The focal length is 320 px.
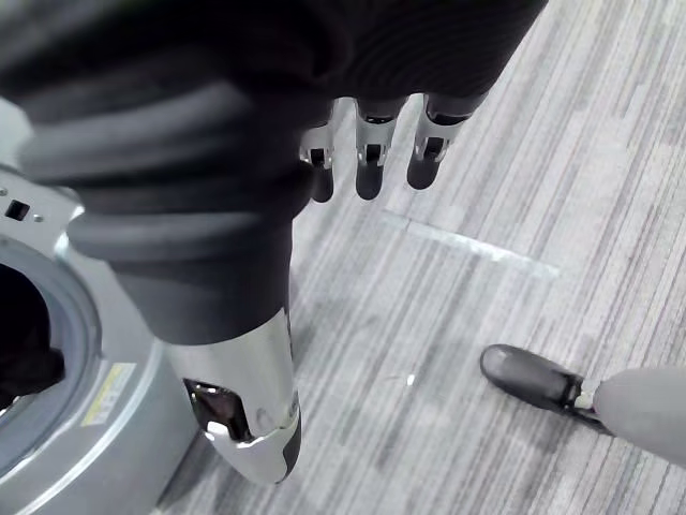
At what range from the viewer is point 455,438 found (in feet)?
1.588

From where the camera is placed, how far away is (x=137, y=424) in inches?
18.24

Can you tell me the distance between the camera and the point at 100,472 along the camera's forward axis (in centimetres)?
43.8

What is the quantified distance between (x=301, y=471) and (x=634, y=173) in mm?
719

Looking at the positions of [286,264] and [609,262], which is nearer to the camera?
[286,264]

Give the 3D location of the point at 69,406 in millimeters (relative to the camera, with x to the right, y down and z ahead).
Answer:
(-325, 168, 394)

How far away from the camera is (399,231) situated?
1.993ft

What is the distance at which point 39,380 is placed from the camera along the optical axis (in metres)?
0.376

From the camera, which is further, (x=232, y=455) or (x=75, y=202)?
(x=75, y=202)

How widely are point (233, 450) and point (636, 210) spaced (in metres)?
0.649

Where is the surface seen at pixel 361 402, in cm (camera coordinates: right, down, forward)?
(4.7, 22.4, 54.1)

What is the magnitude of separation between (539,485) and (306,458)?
34.8 centimetres

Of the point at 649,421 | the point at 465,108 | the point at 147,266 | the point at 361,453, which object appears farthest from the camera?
the point at 361,453

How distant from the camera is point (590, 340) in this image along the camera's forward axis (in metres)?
0.463

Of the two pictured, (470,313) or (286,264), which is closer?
(286,264)

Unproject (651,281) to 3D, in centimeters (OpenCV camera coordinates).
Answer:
(45.5, 1.8, 45.6)

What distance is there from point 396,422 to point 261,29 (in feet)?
1.833

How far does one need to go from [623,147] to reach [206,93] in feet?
2.290

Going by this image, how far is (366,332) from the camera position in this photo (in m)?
0.573

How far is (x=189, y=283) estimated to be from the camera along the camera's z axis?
51 mm

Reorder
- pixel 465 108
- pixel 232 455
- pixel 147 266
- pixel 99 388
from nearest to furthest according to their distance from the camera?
1. pixel 147 266
2. pixel 232 455
3. pixel 465 108
4. pixel 99 388

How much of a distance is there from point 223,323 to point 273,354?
1.4cm

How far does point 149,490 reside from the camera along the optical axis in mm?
538
